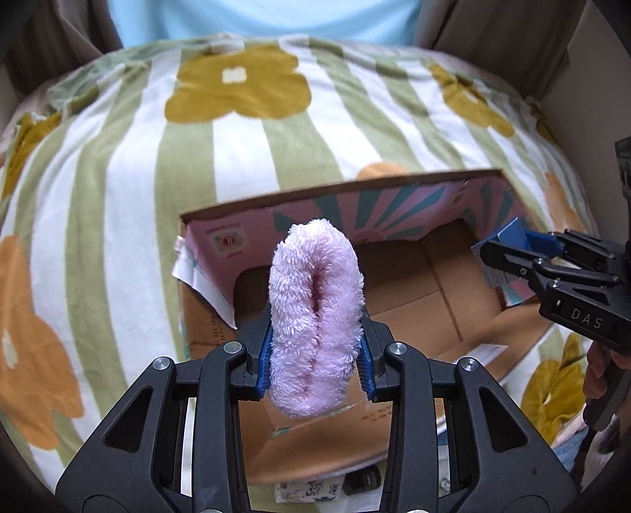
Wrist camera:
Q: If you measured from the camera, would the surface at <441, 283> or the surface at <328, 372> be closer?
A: the surface at <328, 372>
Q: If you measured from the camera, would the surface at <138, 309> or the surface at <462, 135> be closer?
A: the surface at <138, 309>
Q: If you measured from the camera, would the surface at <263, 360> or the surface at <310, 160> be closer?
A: the surface at <263, 360>
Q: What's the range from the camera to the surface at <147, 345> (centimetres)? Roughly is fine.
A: 17 cm
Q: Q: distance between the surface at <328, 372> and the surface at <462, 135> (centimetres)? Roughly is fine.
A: 50 cm
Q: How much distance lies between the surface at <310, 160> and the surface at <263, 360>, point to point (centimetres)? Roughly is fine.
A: 24 cm
